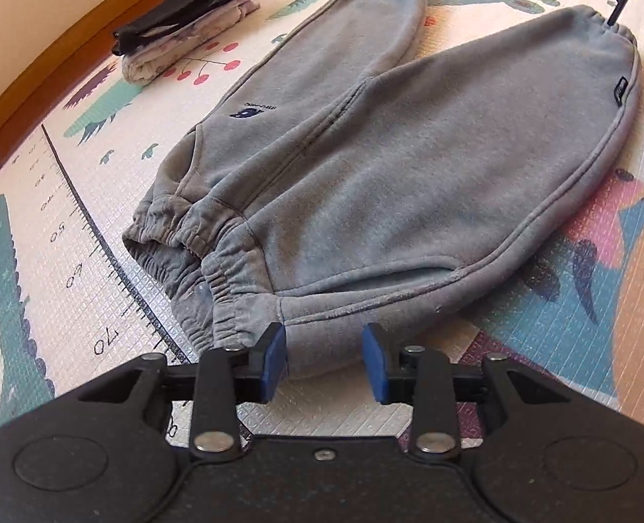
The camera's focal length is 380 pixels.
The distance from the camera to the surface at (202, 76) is 17.3 inches.
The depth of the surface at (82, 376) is 10.0 inches.
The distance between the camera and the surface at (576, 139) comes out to 8.4 inches.
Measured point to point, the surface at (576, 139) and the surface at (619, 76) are 4.5 inches apart.
